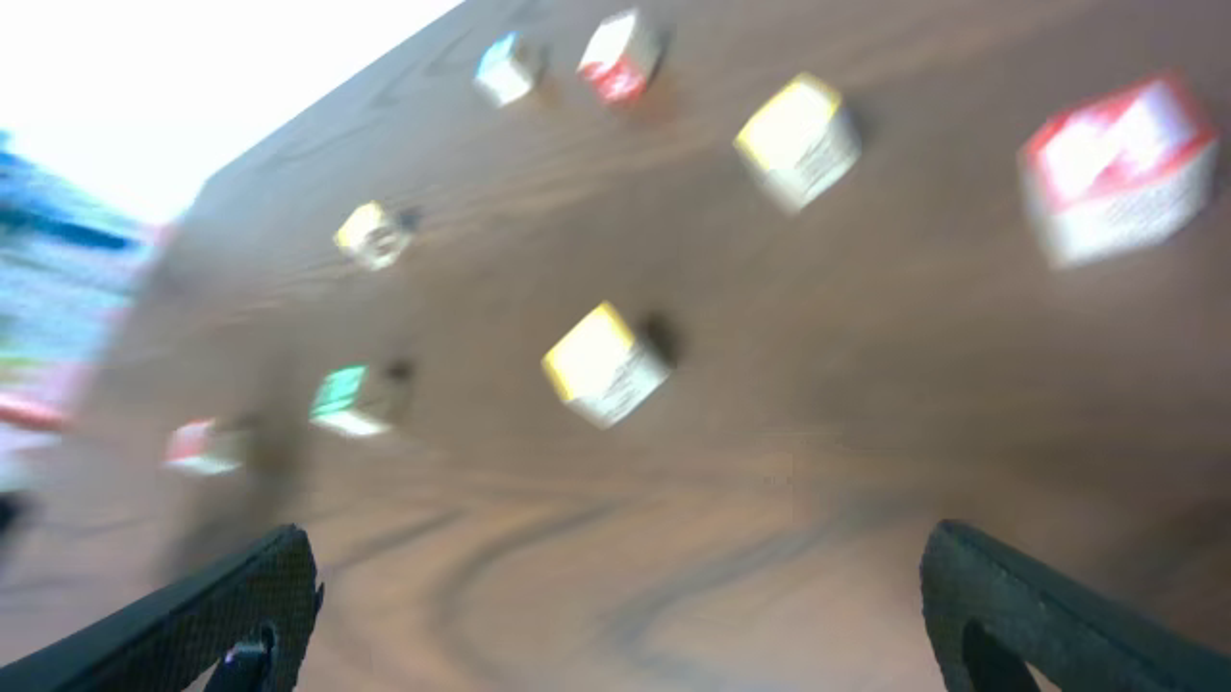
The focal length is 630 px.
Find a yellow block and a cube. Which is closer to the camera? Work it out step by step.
Yellow block: pixel (583, 362), depth ≈ 25.1 cm
Cube: pixel (1118, 160), depth ≈ 16.8 cm
Depths: 16.8 < 25.1
Closer: cube
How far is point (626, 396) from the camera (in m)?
0.258
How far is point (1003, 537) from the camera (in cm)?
17.0
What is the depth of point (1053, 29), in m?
0.232
